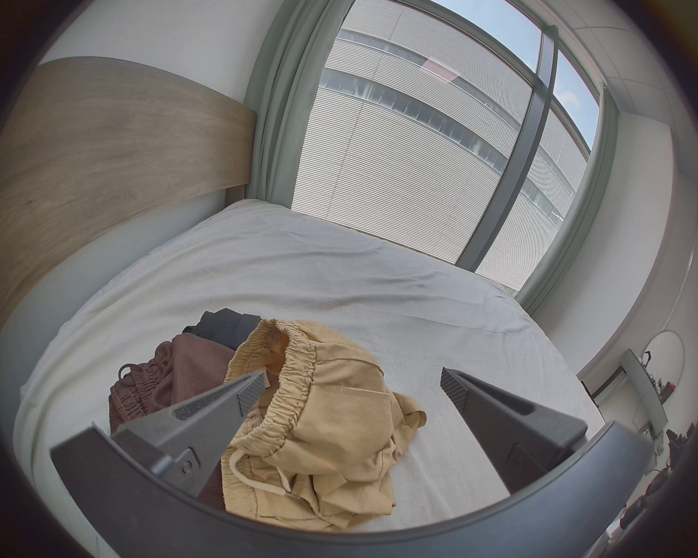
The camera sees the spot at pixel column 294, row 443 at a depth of 11.7 cm.
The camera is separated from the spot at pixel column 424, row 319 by 53.8 cm.
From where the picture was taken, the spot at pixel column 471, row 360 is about 44.4 cm away.
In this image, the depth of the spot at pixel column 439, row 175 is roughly 105.8 cm.
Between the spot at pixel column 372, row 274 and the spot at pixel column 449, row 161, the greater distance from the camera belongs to the spot at pixel column 449, row 161.
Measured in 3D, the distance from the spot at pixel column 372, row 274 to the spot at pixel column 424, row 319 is 24.1 cm.
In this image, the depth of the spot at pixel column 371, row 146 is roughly 95.9 cm.
